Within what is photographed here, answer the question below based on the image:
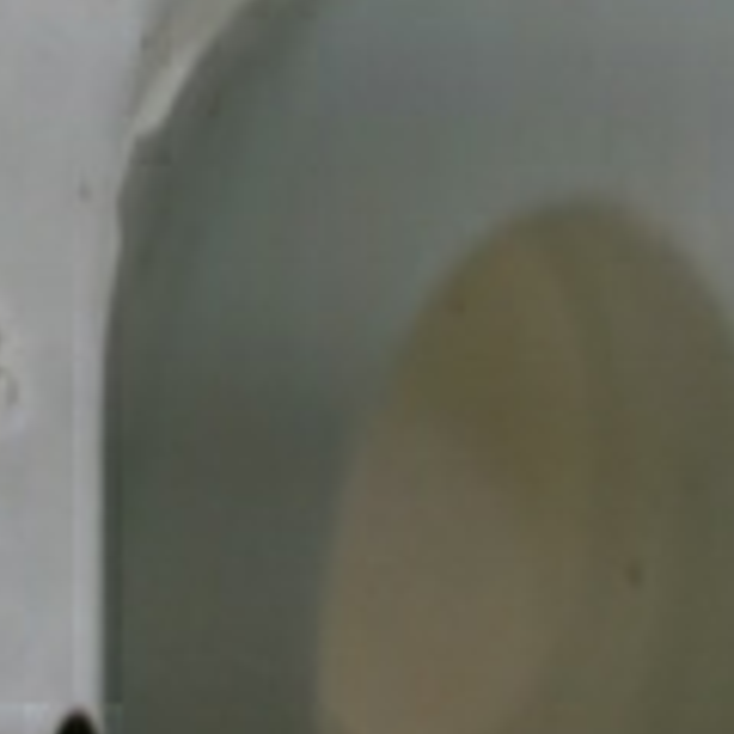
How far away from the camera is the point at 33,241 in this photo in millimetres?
140

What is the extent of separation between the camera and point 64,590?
0.152 m

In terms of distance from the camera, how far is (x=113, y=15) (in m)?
0.135

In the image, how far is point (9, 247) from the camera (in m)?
0.140

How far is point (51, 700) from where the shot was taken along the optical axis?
15.6cm

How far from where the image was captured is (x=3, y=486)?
0.484 feet

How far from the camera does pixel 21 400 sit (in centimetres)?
14.5

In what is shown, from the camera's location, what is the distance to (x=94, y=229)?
0.141 metres

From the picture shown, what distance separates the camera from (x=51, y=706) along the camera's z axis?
15.6 centimetres
